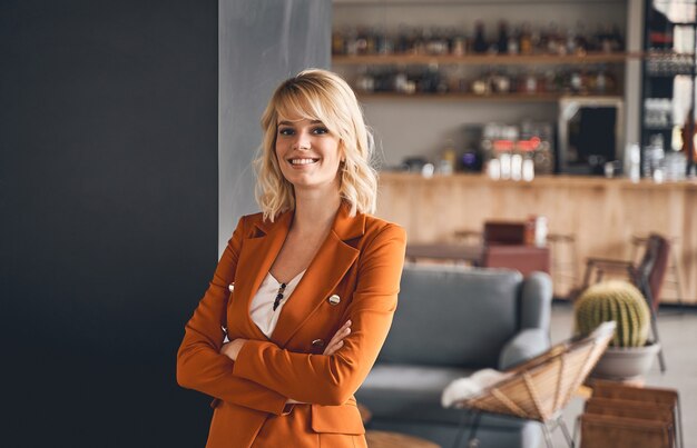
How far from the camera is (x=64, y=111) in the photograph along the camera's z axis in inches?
92.8

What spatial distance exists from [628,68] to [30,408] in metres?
8.90

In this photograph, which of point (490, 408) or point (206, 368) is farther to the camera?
point (490, 408)

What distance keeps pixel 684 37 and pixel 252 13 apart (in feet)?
29.1

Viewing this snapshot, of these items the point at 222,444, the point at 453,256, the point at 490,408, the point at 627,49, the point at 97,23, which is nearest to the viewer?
the point at 222,444

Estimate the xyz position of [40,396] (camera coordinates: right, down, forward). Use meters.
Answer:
(-0.81, 0.45, 2.44)

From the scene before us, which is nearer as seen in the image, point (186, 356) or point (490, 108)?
point (186, 356)

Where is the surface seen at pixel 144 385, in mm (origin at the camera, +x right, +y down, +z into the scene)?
(-521, 412, 2377)

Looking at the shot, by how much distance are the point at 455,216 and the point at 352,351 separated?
23.6 ft

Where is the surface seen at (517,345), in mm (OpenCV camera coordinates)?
(816, 587, 4508)

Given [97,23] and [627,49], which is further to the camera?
[627,49]

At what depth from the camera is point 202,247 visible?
2.29m

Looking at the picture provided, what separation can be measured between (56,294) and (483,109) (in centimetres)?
930

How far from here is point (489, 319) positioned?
494 cm

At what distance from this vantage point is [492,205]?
8.84 m

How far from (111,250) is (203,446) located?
21.6 inches

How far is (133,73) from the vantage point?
2.30 metres

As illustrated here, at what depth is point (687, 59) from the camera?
10.1m

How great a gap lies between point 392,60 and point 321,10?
7.56 metres

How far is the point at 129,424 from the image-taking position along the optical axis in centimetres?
241

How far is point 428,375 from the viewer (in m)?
4.75

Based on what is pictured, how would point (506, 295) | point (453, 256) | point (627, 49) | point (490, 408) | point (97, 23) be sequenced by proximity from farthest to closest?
point (627, 49) > point (453, 256) > point (506, 295) > point (490, 408) > point (97, 23)

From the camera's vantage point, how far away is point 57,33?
2.34 metres
